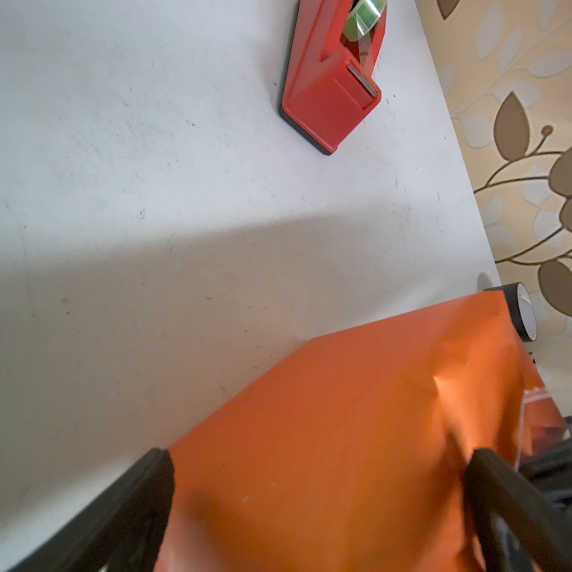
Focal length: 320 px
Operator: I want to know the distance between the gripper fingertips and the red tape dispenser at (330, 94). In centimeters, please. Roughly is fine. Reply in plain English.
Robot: The gap from the gripper tips to the red tape dispenser at (330, 94) is around 24cm.
